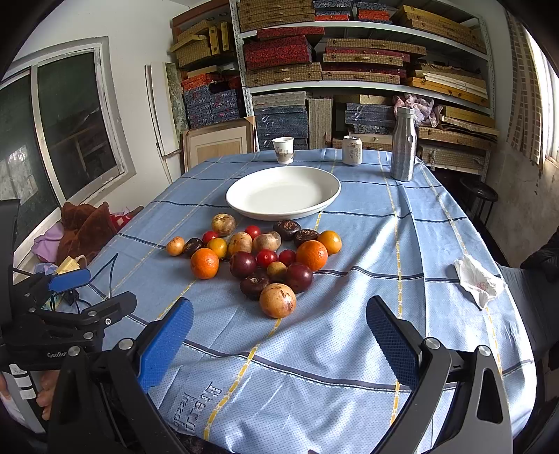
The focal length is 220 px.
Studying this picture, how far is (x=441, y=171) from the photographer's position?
1.180 meters

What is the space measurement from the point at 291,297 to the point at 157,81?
1845 mm

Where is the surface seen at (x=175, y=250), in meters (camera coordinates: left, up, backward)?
(0.192, -0.022, -0.360)

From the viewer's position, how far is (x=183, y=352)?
0.205 metres

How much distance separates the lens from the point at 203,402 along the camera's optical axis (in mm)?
152

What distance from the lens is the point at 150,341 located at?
68 millimetres

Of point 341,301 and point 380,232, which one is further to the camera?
point 380,232

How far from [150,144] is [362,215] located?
160.9 centimetres

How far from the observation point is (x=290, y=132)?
1.447 meters

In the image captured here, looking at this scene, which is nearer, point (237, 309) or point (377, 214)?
point (237, 309)

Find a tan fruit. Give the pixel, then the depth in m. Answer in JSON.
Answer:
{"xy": [278, 301], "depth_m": 0.239}

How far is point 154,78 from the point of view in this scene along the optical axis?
43.09 inches

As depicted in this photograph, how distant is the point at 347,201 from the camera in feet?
1.507

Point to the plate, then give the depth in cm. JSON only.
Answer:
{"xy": [245, 200], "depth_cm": 49.2}

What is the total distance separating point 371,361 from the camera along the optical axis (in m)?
0.183

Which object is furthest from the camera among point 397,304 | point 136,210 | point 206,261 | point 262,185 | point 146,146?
point 146,146

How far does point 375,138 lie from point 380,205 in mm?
1130

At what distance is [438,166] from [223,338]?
1.607m

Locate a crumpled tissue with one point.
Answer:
(477,282)

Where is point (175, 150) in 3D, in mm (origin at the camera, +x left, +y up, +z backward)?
(893, 742, -1562)
